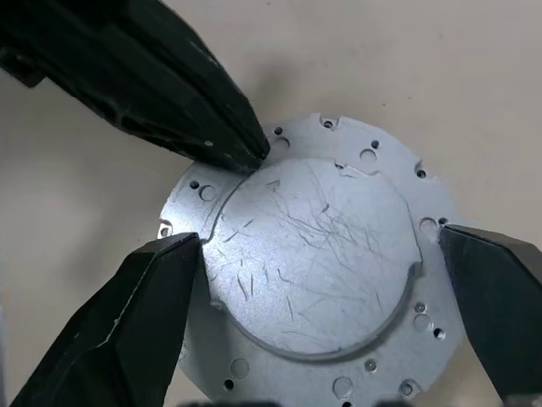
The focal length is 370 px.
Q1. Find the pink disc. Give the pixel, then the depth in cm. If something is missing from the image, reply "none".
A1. none

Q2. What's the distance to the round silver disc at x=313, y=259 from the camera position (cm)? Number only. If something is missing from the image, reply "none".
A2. 9.5

